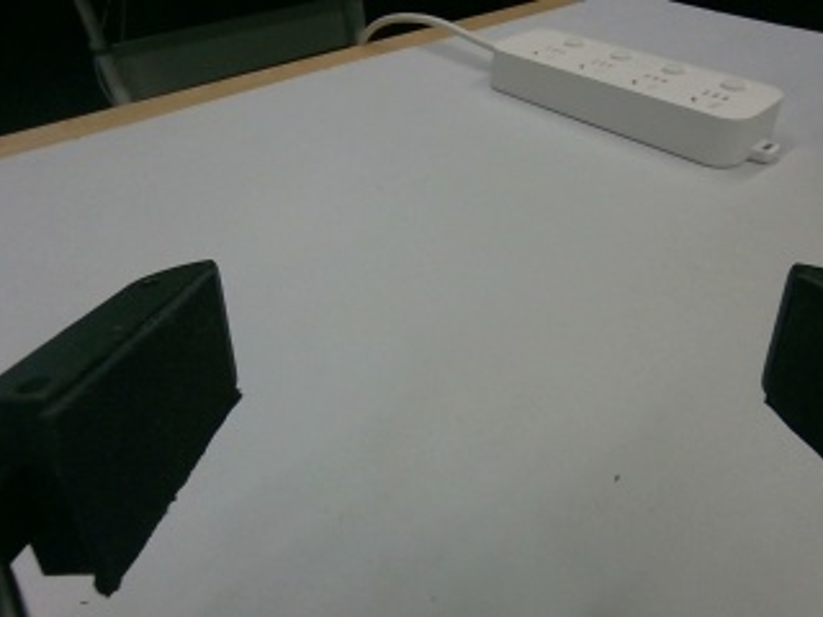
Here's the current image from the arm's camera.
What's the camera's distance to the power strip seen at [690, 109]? The z-distance from the camera to the power strip seen at [690, 109] is 0.334 m.
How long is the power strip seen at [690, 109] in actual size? Tip to tip, the power strip seen at [690, 109] measures about 0.202 m.
